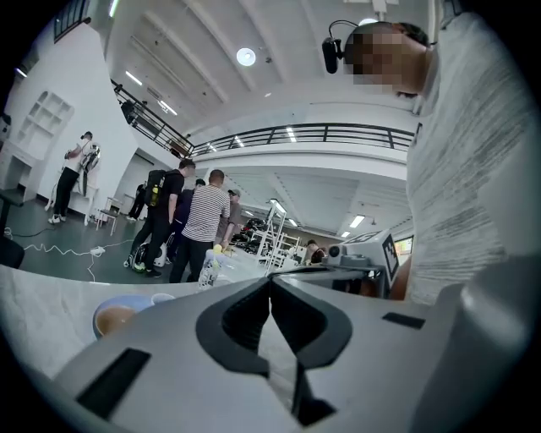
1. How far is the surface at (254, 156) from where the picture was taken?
8.2 feet
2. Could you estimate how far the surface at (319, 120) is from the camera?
8.3 feet
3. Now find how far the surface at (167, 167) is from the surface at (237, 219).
13.7 feet
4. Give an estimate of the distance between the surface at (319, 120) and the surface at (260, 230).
9.5 feet
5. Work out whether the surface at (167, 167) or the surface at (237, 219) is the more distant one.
The surface at (167, 167)
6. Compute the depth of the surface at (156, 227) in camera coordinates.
4.5 feet
